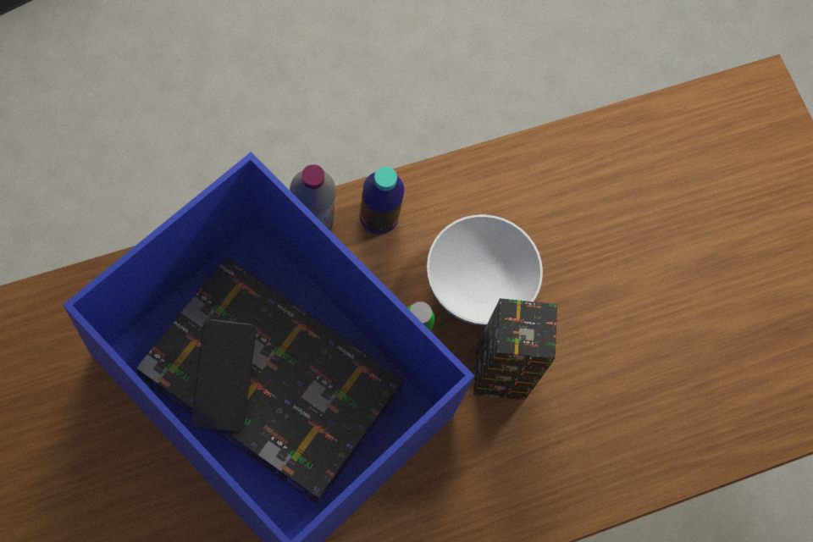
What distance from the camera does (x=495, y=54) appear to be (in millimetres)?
2898

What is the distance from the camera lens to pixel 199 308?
1.66 metres

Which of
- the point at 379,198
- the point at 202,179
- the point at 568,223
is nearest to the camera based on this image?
the point at 379,198

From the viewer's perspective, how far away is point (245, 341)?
160.6 centimetres

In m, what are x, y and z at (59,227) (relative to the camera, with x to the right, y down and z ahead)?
(-0.742, -0.093, 2.664)

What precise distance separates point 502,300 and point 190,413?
451mm

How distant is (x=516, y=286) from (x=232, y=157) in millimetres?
1161

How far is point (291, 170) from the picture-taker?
108.44 inches

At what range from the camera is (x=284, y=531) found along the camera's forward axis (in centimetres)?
163.0

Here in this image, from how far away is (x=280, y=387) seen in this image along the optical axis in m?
1.64

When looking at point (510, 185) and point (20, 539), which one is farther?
point (510, 185)

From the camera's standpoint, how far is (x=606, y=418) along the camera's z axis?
172.2 centimetres

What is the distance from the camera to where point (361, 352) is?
166.3 cm

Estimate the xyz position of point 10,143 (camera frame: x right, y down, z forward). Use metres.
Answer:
(-0.865, -0.279, 2.719)

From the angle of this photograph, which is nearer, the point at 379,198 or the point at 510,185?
the point at 379,198

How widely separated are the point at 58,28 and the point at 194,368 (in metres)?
1.46

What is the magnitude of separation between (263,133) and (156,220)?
0.31m
